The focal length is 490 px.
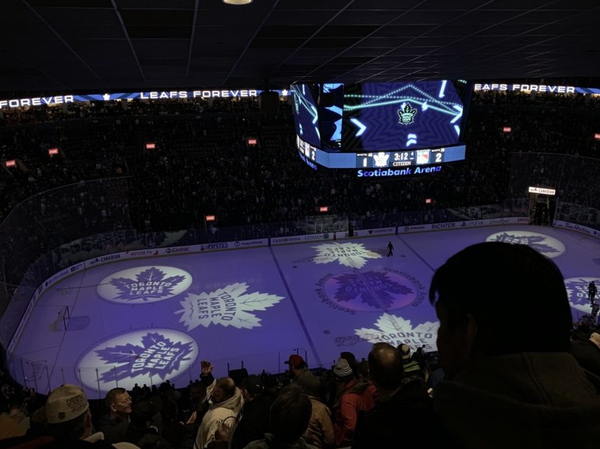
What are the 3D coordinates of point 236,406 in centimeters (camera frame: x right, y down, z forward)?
(-61, 177, 485)

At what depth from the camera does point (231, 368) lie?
1361 cm

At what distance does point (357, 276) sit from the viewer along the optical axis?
20477 millimetres

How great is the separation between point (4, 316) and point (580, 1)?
1566 cm

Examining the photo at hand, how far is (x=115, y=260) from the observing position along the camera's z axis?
74.7 feet

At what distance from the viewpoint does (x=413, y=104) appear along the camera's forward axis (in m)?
17.0

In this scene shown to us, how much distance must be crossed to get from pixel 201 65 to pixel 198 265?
15.1 metres

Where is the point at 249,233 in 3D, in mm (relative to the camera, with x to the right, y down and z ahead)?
(-2474, 428, 24387)

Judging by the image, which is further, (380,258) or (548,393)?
(380,258)

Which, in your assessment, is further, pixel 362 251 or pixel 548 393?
pixel 362 251

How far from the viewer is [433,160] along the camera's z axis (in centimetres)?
1803

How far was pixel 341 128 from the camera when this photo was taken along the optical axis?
1669cm

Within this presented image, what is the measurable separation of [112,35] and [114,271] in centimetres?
1769

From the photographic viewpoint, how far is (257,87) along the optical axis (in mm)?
12741

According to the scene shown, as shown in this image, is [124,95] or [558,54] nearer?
[558,54]

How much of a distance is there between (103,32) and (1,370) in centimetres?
1192

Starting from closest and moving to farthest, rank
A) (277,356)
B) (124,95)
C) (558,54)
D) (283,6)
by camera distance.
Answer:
(283,6)
(558,54)
(277,356)
(124,95)

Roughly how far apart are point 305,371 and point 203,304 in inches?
526

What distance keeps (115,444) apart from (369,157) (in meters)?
15.4

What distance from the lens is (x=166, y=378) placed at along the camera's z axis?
1379 cm

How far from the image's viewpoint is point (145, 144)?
3355 cm

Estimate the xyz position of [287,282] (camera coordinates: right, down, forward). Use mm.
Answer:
(-500, 2362, 20208)

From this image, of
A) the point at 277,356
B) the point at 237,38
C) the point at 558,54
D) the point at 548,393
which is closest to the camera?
the point at 548,393
